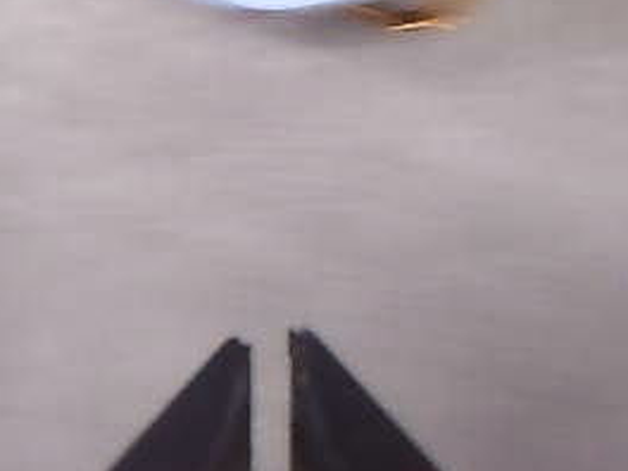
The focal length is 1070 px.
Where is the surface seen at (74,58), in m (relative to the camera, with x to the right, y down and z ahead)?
(-0.068, -0.050, 0.301)

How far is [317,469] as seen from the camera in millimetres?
97

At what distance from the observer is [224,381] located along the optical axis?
4.48 inches

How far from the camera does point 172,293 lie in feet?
0.864

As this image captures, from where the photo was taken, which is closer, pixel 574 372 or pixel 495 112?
pixel 574 372

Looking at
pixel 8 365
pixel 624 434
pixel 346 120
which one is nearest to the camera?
pixel 624 434

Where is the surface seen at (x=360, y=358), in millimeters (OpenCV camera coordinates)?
(10, 28, 250)

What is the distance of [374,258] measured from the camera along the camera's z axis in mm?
261

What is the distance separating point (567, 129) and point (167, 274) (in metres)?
0.106

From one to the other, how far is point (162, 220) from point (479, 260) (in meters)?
0.079

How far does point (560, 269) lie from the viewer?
0.255 meters

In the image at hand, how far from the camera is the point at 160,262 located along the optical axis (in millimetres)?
268

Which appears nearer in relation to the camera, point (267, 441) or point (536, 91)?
point (267, 441)

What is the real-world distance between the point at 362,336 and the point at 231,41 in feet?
0.313

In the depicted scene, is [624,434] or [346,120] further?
[346,120]

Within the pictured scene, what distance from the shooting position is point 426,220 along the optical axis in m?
0.264

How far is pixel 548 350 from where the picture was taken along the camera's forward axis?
0.246 metres

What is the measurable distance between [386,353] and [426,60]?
0.083 metres

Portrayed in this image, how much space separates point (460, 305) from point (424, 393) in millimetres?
22

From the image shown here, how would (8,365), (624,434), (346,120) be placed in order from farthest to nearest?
(346,120) > (8,365) > (624,434)

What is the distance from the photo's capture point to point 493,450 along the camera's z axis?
238 mm

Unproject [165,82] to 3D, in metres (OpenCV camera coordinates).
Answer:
(-0.041, -0.042, 0.293)

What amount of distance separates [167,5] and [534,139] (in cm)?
11.2
